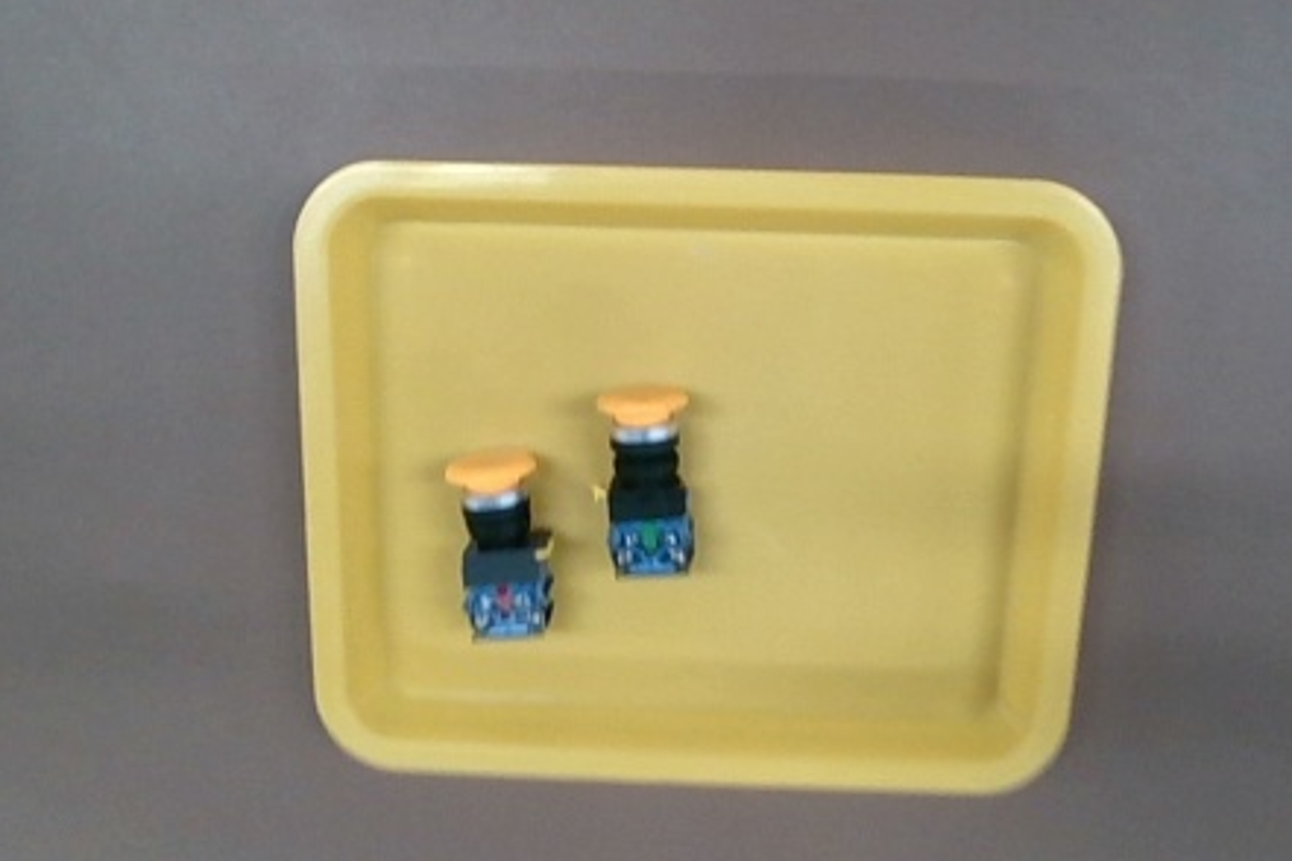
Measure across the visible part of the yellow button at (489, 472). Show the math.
Physical span ≈ 3.7 cm
Edge pixels: (446, 479), (533, 467)
Apparent span = √((533 − 446)² + (479 − 467)²) = 88 px
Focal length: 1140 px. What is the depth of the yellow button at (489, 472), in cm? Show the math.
Distance = focal length × physical span / apparent span = 1140 × 3.7 / 88 = 47.9 cm
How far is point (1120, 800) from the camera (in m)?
0.538
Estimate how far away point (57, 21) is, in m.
0.474
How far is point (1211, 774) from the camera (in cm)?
53.3
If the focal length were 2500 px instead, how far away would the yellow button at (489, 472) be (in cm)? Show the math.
Distance = focal length × physical span / apparent span = 2500 × 3.7 / 88 = 105.1 cm
